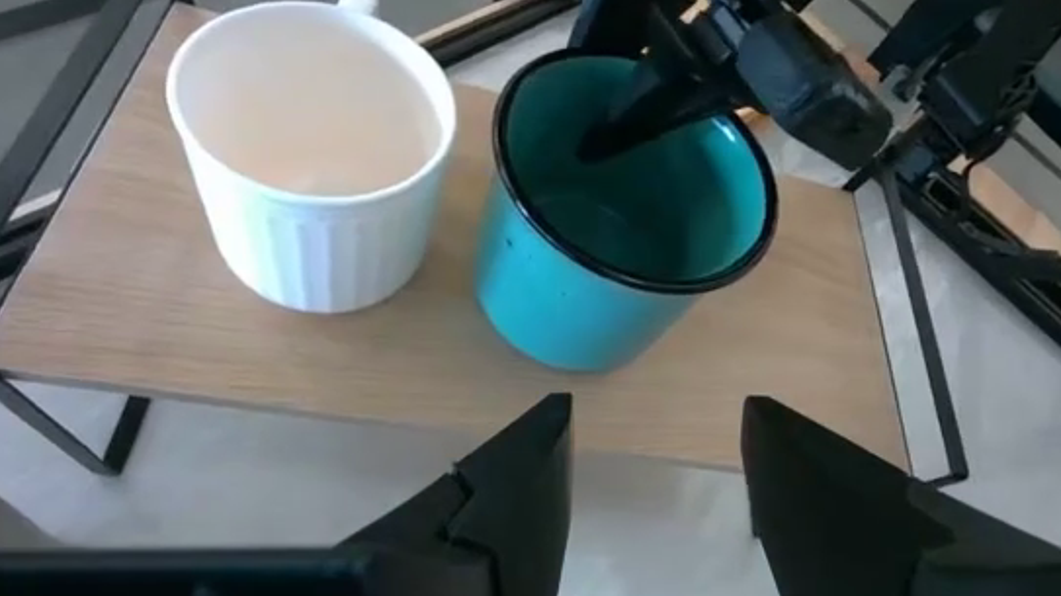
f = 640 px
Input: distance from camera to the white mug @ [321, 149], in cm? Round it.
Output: 25 centimetres
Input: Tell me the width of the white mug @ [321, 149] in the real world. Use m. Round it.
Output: 0.09 metres
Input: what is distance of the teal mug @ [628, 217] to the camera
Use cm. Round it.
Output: 30 centimetres
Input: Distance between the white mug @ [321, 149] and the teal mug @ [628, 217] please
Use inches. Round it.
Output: 5 inches
